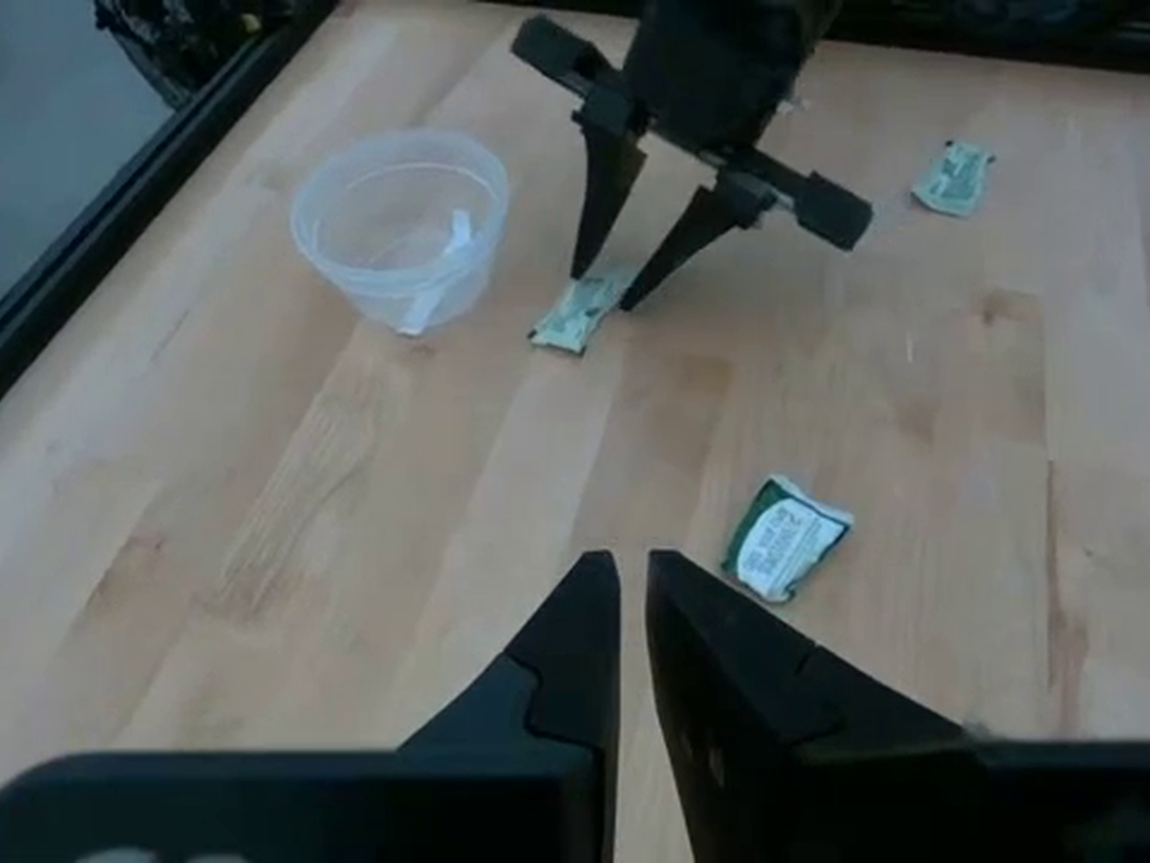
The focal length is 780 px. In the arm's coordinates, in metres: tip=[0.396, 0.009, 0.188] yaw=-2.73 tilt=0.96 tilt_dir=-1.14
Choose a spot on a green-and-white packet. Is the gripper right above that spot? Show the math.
Green-and-white packet: at (947, 190)
Where the gripper would land: (600, 816)
Offset right in the picture ≈ 0.203 m
Offset up in the picture ≈ 0.310 m
Picture right, in the arm's axes = (cos(yaw), sin(yaw)) = (cos(-2.73), sin(-2.73)) = (-0.916, -0.400)
Picture up, in the arm's axes = (-sin(yaw), cos(yaw)) = (0.400, -0.916)
Move = offset right × picture right + offset up × picture up = 0.203 × (-0.916, -0.400) + 0.310 × (0.400, -0.916) = (-0.062, -0.365) m
New position = tip + move = (0.396, 0.009) + (-0.062, -0.365) = (0.334, -0.356) m
Distance to move = √((-0.062)² + (-0.365)²) = 0.370 m
Lined up (within 0.02 m)? 0.370 ≥ 0.02, so no
